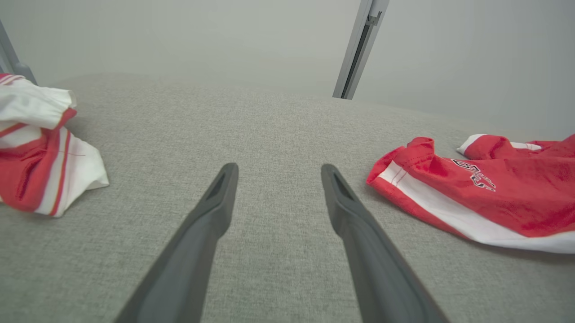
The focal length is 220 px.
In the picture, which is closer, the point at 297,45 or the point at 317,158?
the point at 317,158

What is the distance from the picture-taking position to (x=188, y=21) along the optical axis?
1.899ft

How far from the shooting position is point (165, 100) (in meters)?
0.303

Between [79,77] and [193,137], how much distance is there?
0.959 ft

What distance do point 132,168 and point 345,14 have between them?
62.1 cm

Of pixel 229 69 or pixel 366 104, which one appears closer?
pixel 366 104

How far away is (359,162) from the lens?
0.790 feet

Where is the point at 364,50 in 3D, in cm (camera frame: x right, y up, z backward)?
(23.2, 31.5, -64.6)

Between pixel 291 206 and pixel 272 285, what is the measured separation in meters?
0.062

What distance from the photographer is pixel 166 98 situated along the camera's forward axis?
30.8 cm

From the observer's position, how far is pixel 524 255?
18.0cm

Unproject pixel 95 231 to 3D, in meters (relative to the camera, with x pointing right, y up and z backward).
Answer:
(-0.130, -0.052, -0.146)

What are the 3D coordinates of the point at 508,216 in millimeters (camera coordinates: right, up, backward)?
(196, -53, -184)

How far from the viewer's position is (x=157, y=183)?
0.602ft

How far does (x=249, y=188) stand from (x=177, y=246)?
0.128m

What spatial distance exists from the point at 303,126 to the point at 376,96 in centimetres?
54.3

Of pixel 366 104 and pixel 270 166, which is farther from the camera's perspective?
pixel 366 104

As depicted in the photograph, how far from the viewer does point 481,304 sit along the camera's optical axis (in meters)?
0.145

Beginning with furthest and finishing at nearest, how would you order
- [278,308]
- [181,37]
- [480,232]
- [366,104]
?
1. [181,37]
2. [366,104]
3. [480,232]
4. [278,308]

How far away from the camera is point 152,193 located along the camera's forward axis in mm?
176

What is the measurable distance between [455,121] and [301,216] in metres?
0.394

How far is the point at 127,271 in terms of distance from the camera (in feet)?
0.433

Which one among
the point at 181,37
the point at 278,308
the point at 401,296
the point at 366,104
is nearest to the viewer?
the point at 401,296
